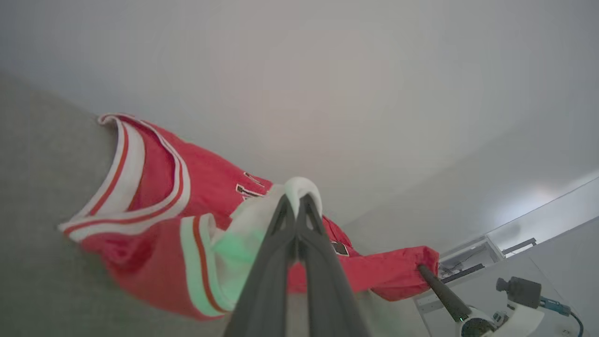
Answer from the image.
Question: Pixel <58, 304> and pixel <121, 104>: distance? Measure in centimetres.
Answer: 29.9 cm

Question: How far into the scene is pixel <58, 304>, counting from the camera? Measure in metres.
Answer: 0.120 m

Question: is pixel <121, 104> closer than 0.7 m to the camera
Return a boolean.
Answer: true

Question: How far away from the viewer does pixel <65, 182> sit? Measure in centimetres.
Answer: 16.5 cm

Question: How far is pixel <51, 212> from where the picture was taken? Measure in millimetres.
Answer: 147 mm

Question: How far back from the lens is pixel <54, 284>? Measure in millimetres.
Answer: 124 mm

